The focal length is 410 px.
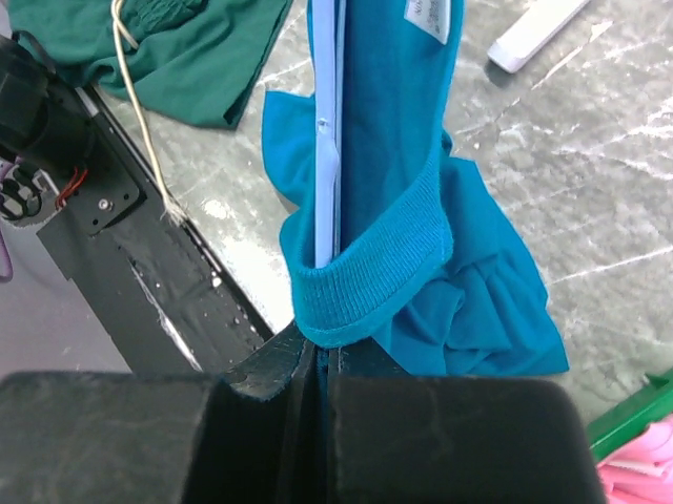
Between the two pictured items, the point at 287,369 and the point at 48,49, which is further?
the point at 48,49

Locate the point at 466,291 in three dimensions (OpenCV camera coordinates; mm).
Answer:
(100, 34, 339)

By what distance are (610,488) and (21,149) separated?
536 millimetres

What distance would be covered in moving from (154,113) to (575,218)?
0.43m

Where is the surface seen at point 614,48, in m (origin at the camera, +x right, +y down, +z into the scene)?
(0.252, -0.188, 0.381)

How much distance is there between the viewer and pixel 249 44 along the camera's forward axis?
16.67 inches

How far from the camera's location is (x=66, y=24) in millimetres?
422

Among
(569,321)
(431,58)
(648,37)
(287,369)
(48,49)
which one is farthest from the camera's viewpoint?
(48,49)

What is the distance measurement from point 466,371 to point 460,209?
13.2 centimetres

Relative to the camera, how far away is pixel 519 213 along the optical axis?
14.45 inches

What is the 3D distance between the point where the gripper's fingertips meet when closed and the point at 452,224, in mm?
213

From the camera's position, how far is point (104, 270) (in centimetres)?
40.6

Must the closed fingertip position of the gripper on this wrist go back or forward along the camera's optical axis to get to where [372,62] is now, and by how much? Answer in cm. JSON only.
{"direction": "forward", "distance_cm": 2.2}

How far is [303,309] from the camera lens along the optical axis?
97 mm

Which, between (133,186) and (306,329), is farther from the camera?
(133,186)

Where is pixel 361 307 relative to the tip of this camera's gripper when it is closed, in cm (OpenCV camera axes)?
(0.9, -0.5, -5.1)

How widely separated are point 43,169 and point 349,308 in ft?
1.45

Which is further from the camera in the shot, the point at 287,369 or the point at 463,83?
the point at 463,83

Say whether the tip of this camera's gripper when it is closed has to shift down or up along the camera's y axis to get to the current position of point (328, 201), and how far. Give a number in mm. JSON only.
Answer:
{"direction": "up", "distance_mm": 31}

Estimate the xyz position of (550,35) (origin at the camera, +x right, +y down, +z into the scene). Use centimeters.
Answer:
(18.9, -19.8, 37.6)

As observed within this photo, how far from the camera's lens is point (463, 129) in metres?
0.39

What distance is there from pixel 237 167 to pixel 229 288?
0.394 ft

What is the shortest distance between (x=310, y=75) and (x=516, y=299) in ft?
0.95

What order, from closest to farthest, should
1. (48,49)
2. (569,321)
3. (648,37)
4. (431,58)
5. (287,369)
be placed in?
(287,369) → (431,58) → (569,321) → (648,37) → (48,49)

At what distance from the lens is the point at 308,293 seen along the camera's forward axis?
9.5cm

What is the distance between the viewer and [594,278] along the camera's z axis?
0.35m

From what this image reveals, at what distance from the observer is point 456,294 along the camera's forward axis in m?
0.34
